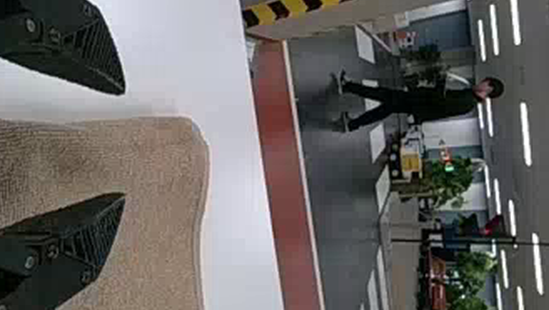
Is the spot at pixel (294, 214) in front of the spot at pixel (221, 49), as seen from the camera? no
Is the spot at pixel (125, 22) in front of the spot at pixel (249, 154), as seen from the camera? yes
Is the spot at pixel (176, 249) in front of the spot at pixel (546, 147), as seen from the camera? yes
Tell me how far into the scene the spot at pixel (169, 234) sits, measured from the camera. Write numbers in words. eleven inches
